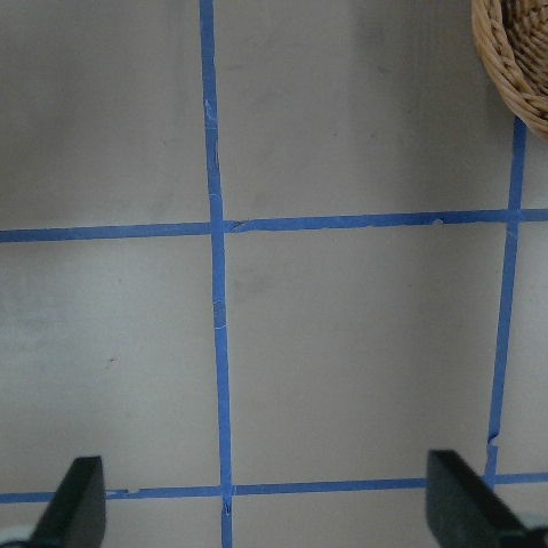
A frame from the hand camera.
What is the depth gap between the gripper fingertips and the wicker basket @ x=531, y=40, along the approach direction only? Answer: 239 millimetres
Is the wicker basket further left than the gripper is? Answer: nope
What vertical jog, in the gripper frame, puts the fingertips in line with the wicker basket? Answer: up 207 millimetres
